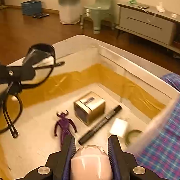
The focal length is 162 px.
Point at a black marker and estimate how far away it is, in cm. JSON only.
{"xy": [101, 123], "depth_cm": 33.8}
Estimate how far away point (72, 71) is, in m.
0.36
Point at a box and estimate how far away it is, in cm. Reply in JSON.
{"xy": [117, 56], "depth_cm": 33.6}
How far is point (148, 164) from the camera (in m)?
0.28
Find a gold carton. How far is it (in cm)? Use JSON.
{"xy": [89, 107], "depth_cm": 32.3}
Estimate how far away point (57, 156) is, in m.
0.09
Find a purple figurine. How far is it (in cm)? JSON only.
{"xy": [64, 125], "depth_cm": 33.0}
